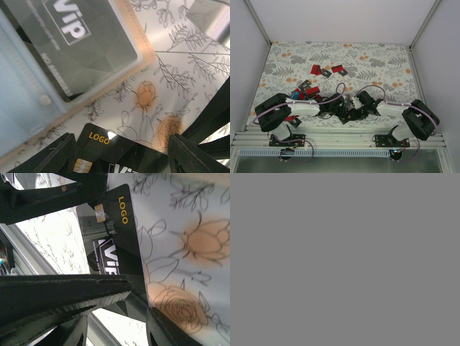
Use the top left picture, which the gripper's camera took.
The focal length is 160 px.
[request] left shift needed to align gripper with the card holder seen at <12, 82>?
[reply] yes
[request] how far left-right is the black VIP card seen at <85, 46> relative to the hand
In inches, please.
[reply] That's 0.9in left.
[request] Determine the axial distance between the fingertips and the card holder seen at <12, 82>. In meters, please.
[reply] Approx. 0.006m.
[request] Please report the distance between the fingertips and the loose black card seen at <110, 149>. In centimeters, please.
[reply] 1.9cm away.
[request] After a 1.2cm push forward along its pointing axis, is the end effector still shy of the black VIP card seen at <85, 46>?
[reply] yes
